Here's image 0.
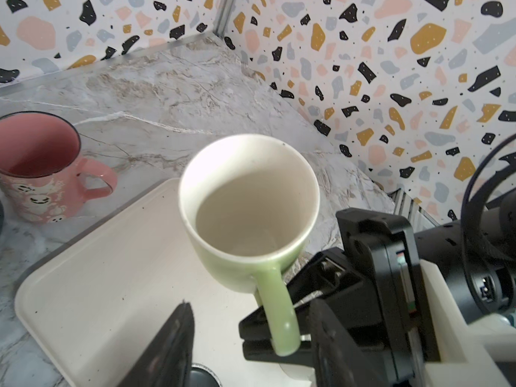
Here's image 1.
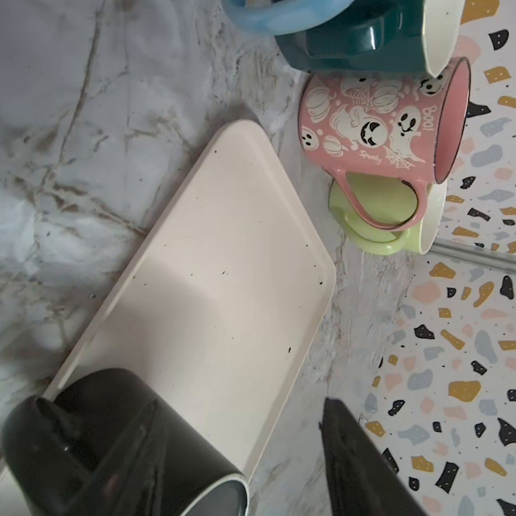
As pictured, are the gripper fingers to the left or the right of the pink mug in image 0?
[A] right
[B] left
A
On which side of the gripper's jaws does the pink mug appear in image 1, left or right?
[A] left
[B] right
B
